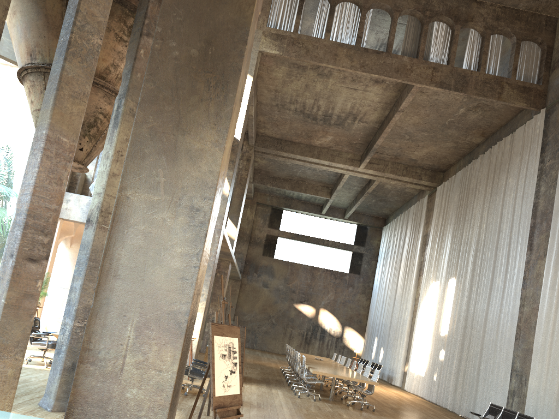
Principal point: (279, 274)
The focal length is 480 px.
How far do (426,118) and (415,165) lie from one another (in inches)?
169

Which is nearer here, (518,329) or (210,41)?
(210,41)

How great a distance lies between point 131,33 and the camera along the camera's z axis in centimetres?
697

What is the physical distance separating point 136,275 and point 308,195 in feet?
69.2

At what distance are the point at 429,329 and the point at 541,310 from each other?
6989mm

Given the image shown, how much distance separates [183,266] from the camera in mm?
5405

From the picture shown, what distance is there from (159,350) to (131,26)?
532cm

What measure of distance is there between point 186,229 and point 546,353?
8905mm

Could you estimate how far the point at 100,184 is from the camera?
21.8 ft

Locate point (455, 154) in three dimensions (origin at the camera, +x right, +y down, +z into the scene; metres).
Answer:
(6.75, -4.60, 18.44)

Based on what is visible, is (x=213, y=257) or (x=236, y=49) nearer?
(x=236, y=49)

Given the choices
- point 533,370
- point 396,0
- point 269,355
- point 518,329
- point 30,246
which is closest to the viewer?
point 30,246

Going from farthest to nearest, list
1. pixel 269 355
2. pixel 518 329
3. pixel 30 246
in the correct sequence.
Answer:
pixel 269 355 → pixel 518 329 → pixel 30 246

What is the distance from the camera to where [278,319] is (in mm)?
28950

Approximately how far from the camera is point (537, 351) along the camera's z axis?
1102 centimetres

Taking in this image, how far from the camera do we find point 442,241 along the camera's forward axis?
18.6m

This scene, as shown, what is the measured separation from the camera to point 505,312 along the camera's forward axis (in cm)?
1280

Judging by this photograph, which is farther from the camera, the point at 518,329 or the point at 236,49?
the point at 518,329

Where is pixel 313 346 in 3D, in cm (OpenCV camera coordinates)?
(202, 436, 2890)

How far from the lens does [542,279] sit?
38.3 feet

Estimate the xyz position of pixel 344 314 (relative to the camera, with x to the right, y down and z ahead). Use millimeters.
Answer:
(3967, 2446, 29177)

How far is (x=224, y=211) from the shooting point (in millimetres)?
12436

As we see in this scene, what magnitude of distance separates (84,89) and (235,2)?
7.08 ft
